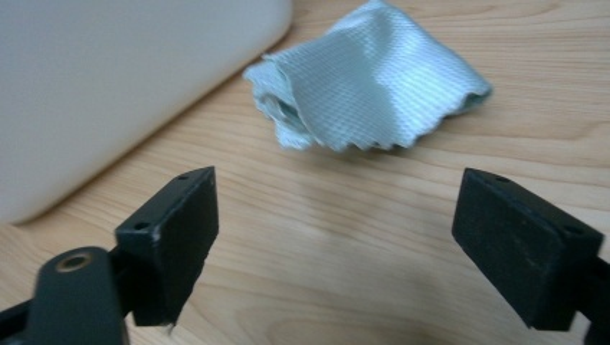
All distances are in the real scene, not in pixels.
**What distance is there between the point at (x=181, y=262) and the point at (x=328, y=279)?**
roughly 0.067 meters

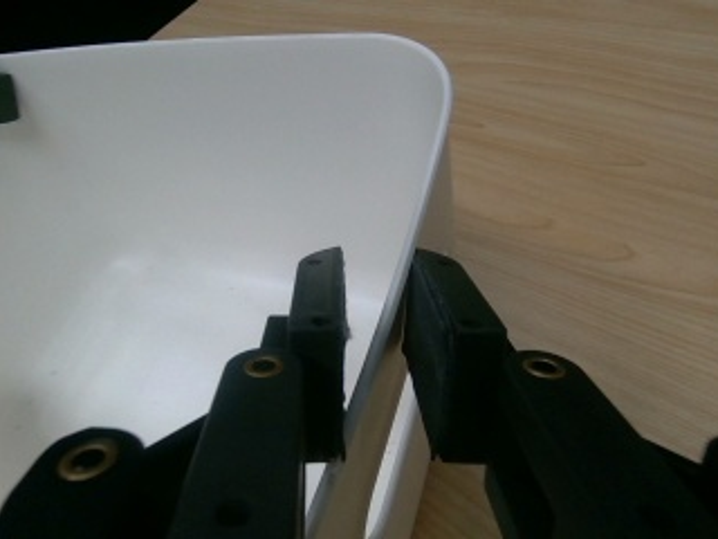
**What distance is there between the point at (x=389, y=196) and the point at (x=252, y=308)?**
roughly 0.103 meters

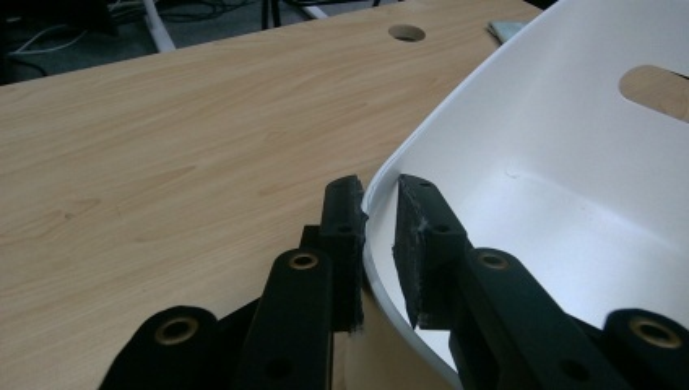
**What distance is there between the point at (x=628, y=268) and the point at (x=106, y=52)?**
roughly 1.875 meters

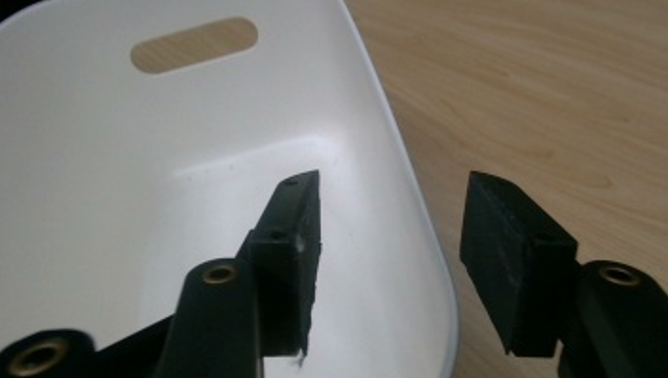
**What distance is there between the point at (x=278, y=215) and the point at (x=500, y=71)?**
roughly 0.328 meters

